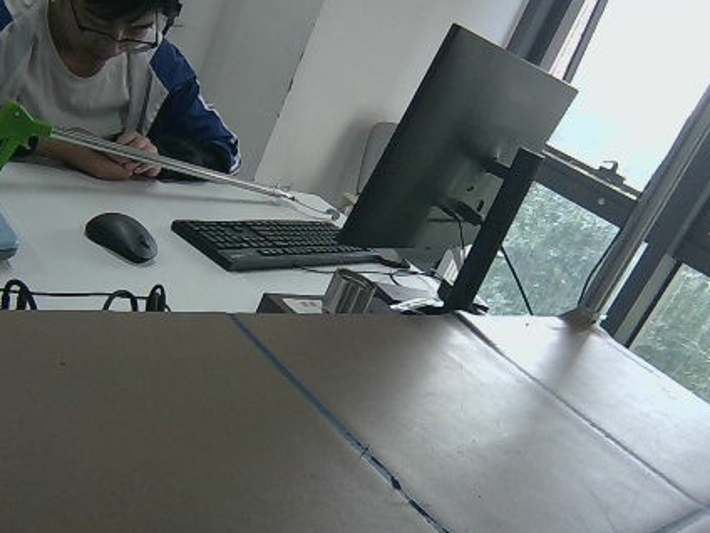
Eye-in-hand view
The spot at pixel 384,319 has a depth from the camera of 98 cm.
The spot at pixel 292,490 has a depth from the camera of 57 cm.
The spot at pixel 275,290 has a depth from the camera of 118 cm.
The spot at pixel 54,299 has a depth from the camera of 87 cm.
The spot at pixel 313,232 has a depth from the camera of 147 cm.
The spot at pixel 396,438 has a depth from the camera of 71 cm.
